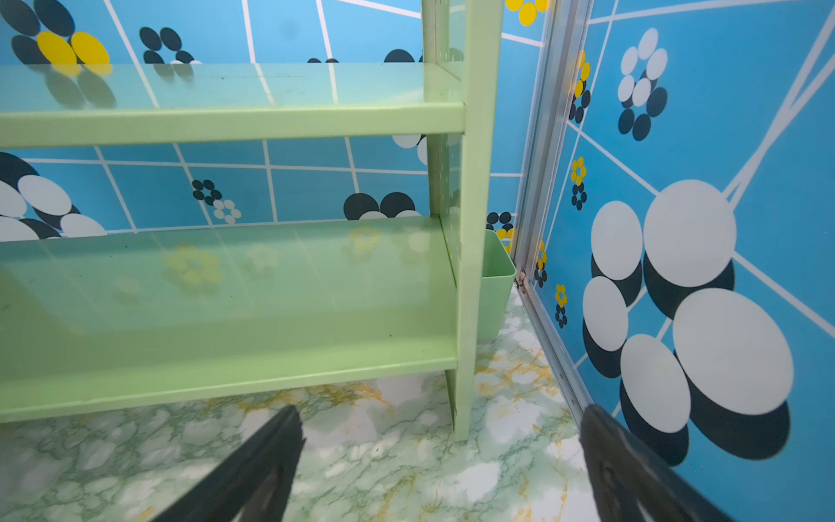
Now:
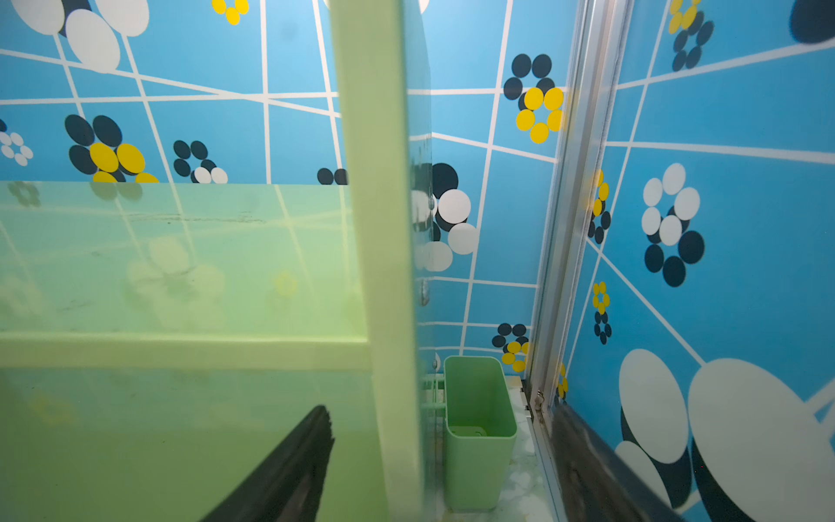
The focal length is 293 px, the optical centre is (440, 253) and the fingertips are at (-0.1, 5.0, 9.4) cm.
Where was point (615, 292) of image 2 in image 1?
[591, 162]
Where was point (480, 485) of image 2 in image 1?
[487, 319]
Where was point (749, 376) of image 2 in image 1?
[687, 189]
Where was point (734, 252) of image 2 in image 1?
[690, 97]
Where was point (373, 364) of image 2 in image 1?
[465, 126]
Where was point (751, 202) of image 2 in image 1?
[706, 50]
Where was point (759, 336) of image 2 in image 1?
[699, 157]
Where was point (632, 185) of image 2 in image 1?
[611, 58]
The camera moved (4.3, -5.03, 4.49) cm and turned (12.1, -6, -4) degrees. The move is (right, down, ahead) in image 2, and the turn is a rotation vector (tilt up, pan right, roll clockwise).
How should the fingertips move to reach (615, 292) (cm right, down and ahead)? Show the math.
Same point in image 1: (591, 162)
Lens distortion: small, but non-square pixels can throw off triangulation
Estimated depth ≈ 28.7 cm
Right of the camera ≈ 17.0 cm
Down from the camera ≈ 3.7 cm
From the fingertips = (right, down, depth) − fingertips = (17.0, 3.7, 28.7) − (-0.1, 5.0, 9.4) = (17.1, -1.3, 19.3) cm
If I closed now, would that point be between the fingertips? no
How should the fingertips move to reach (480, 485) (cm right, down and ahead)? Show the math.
Same point in image 1: (487, 319)
Lens distortion: small, but non-square pixels can throw off triangulation
Estimated depth ≈ 26.0 cm
Right of the camera ≈ 3.5 cm
Down from the camera ≈ 19.4 cm
From the fingertips = (right, down, depth) − fingertips = (3.5, 19.4, 26.0) − (-0.1, 5.0, 9.4) = (3.6, 14.4, 16.6) cm
If I closed now, would that point be between the fingertips? no
